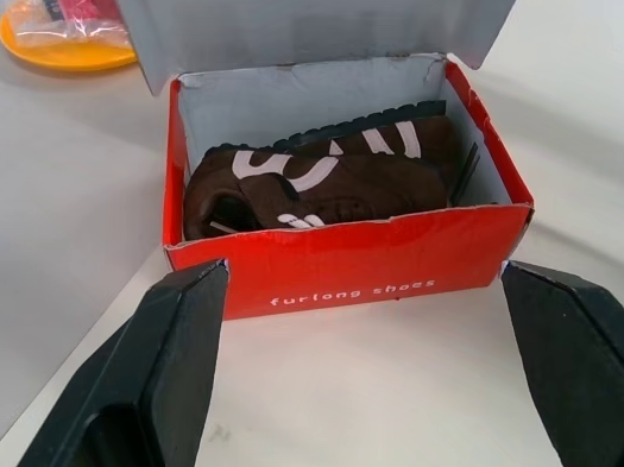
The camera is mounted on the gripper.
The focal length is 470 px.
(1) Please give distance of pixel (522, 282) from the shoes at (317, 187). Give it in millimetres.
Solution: Approximately 199 mm
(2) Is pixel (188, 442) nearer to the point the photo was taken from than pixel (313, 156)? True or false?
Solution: True
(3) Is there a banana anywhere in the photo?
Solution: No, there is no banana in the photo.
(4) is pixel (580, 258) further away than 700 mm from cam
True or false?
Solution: False
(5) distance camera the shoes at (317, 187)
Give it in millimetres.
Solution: Approximately 286 mm
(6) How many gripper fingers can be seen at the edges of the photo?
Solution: two
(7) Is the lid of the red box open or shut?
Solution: open
